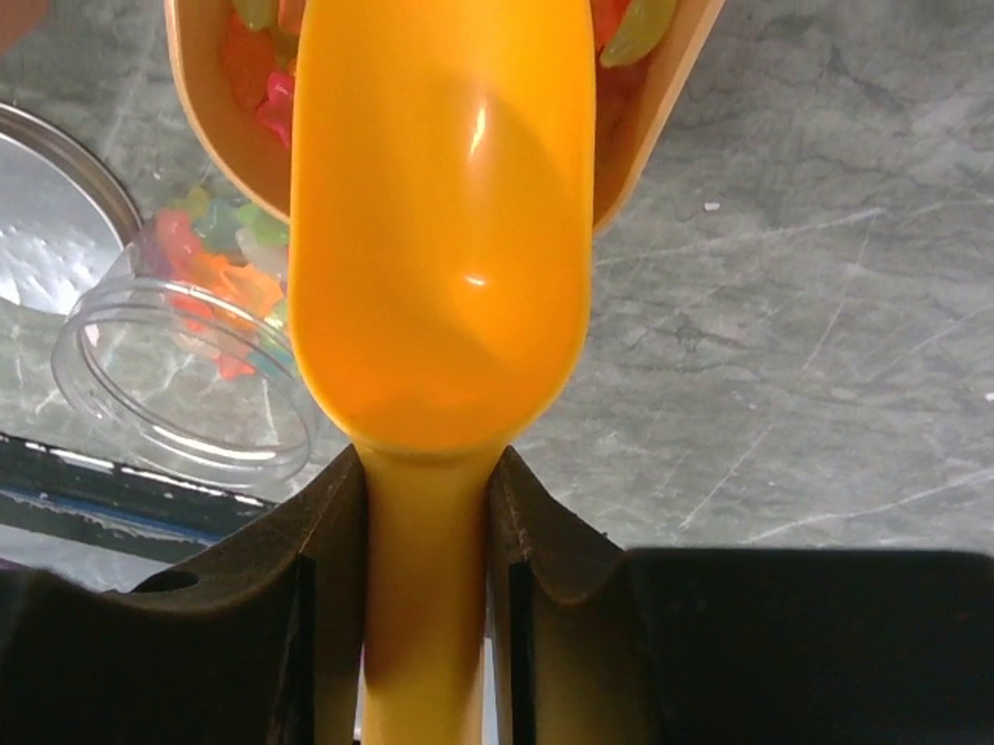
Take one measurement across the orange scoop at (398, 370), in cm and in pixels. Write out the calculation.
Actual span ≈ 5.0 cm
Edge pixels: (298, 369), (568, 374)
Apparent span = √((568 - 298)² + (374 - 369)²) = 270 px
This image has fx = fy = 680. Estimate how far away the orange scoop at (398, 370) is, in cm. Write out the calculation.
Distance = focal length × actual span / apparent span = 680 × 5.0 / 270 = 12.6 cm
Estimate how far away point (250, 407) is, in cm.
30.9
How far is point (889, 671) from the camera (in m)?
0.030
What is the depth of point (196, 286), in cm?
22.7
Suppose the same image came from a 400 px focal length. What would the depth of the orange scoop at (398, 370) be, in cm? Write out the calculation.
Distance = focal length × actual span / apparent span = 400 × 5.0 / 270 = 7.4 cm
